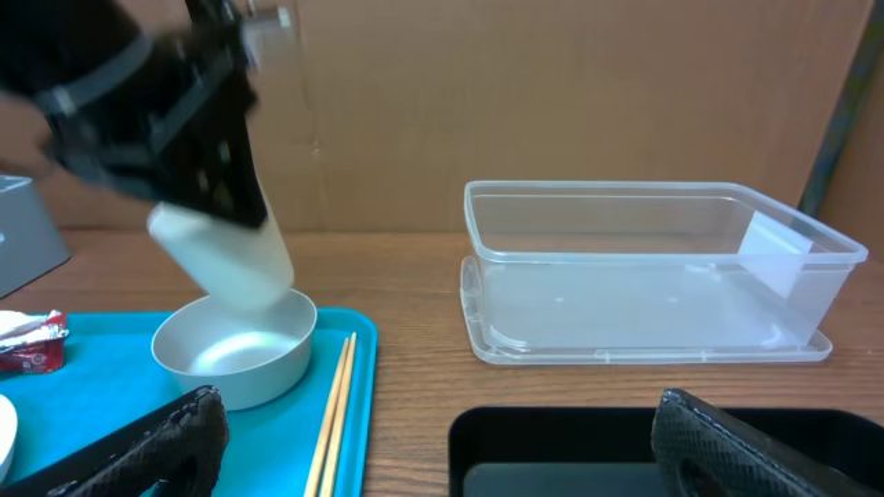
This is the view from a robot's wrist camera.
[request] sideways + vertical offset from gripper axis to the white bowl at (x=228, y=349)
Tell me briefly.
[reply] It's 18.5 centimeters left and 17.3 centimeters down.
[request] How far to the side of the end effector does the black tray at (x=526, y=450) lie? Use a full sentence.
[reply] Laterally, the black tray lies away from the gripper tips by 5.6 centimeters right.
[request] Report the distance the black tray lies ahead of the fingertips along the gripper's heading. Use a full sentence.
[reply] The approach-axis offset between the TCP and the black tray is 13.6 centimeters.
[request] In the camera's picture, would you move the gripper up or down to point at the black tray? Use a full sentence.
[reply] For the fingers to point right at the black tray, the wrist-cam view says move down.
